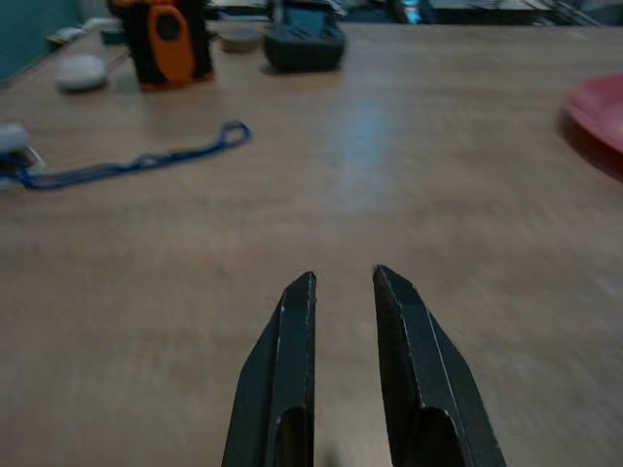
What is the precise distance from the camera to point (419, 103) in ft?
1.327

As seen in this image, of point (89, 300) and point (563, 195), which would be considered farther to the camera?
point (563, 195)

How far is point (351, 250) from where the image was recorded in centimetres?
24.1

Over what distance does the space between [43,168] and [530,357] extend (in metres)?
0.345

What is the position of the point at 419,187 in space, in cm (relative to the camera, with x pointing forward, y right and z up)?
(29.3, 7.2, 3.4)

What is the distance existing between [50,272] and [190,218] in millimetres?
83

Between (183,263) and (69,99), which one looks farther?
(69,99)

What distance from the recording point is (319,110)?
0.390m

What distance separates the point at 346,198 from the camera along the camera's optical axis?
0.281 metres

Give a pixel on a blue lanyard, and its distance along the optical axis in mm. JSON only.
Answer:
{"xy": [136, 162], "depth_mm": 312}

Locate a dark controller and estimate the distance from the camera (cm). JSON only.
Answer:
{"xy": [304, 44], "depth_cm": 44.1}

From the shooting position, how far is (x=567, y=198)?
0.286 meters

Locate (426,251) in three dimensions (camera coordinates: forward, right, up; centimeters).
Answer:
(24.3, 6.4, -1.0)

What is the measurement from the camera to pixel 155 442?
0.158 meters

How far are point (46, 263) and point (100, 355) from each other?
0.267 ft

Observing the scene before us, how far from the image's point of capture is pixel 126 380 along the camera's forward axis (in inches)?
6.96

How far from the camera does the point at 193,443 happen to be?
0.158 m

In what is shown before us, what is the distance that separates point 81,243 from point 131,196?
51mm

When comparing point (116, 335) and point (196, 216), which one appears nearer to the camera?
point (116, 335)
